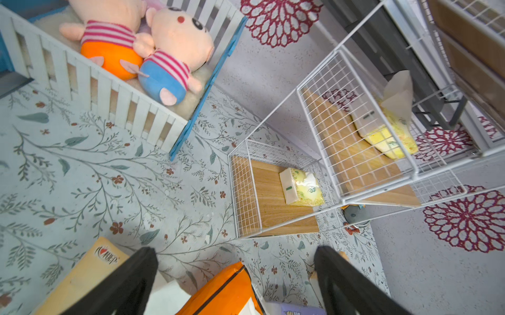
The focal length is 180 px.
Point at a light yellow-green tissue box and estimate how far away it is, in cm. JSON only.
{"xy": [300, 184], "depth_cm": 49.2}
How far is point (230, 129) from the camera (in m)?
0.530
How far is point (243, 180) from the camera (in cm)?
43.8
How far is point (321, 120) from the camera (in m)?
0.280
